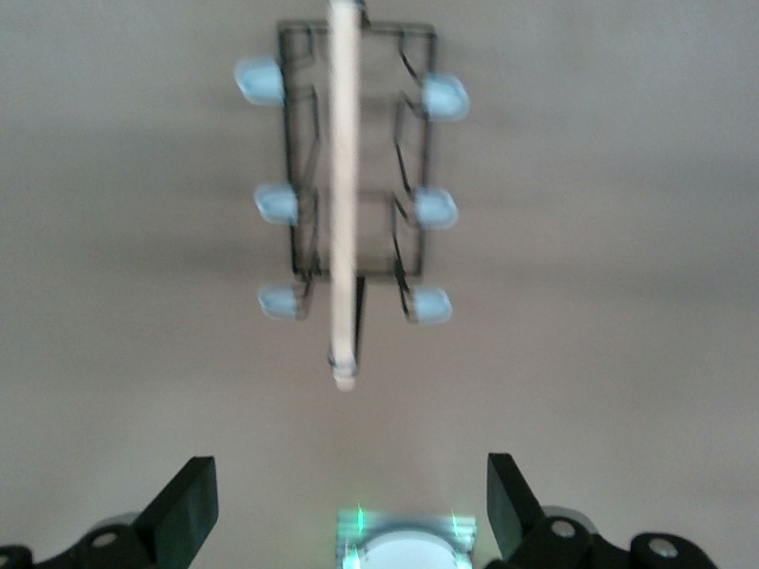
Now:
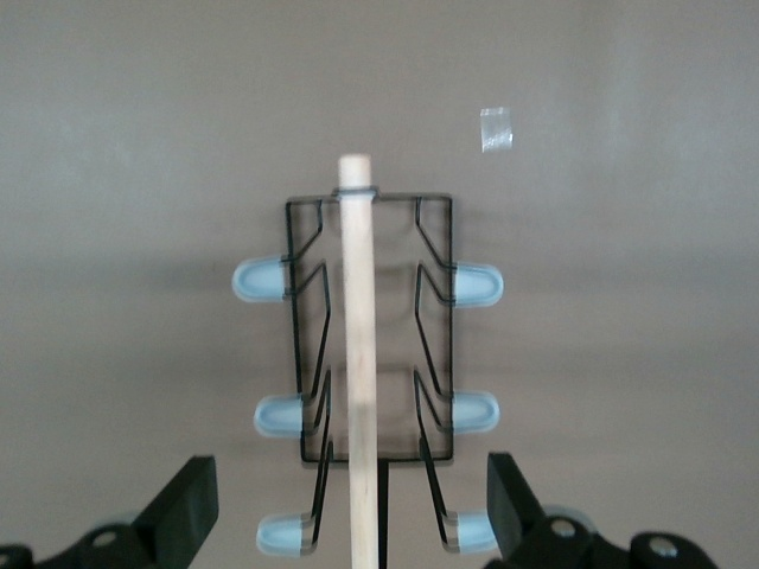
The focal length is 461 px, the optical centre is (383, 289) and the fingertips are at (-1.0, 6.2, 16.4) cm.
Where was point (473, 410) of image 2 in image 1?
[437, 209]
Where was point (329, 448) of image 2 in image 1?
[314, 262]
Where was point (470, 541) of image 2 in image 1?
[427, 314]
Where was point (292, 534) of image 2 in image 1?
[288, 303]
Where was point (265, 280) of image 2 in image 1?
[262, 80]
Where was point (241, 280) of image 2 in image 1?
[241, 75]
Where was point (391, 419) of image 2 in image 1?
[370, 241]
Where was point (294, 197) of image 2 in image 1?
[285, 20]
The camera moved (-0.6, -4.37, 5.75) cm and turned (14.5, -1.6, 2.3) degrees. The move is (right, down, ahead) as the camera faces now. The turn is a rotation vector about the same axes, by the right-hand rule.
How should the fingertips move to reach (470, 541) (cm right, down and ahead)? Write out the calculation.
Match in image 1: (427, 314)
Lens distortion: small
With the camera's turn undone = (427, 314) rotated by (-14.5, 1.6, -2.3) degrees = (446, 433)
Shift in y = 433 - 541 = -108 px
Pixels from centre = 433 - 289 = 144 px
Depth = (focal length × move down - pixels from centre × move ahead) / shift = (461 × (-4.37) - 144 × 5.75) / (-108) = (-2014.57 - 828) / (-108) = -2842.57 / (-108) = 26.3 cm
Right of the camera = (x - centre x) × depth / focal length = (470 - 383) × 26.3 / 461 = 5.0 cm
Down from the camera = (y - centre y) × depth / focal length = (541 - 289) × 26.3 / 461 = 14.4 cm
Offset = (right, down, depth) - fingertips = (5.0, 14.4, 26.3) - (-1.0, 6.2, 16.4) = (6.0, 8.2, 9.9) cm
Between the fingers? no
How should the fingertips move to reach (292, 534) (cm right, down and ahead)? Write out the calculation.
Match in image 1: (288, 303)
Lens distortion: small
With the camera's turn undone = (288, 303) rotated by (-14.5, 1.6, -2.3) degrees = (301, 427)
Shift in y = 427 - 534 = -107 px
Pixels from centre = 427 - 289 = 138 px
Depth = (focal length × move down - pixels from centre × move ahead) / shift = (461 × (-4.37) - 138 × 5.75) / (-107) = (-2014.57 - 793.5) / (-107) = -2808.07 / (-107) = 26.2 cm
Right of the camera = (x - centre x) × depth / focal length = (292 - 383) × 26.2 / 461 = -5.2 cm
Down from the camera = (y - centre y) × depth / focal length = (534 - 289) × 26.2 / 461 = 13.9 cm
Offset = (right, down, depth) - fingertips = (-5.2, 13.9, 26.2) - (-1.0, 6.2, 16.4) = (-4.2, 7.7, 9.8) cm
Between the fingers? no
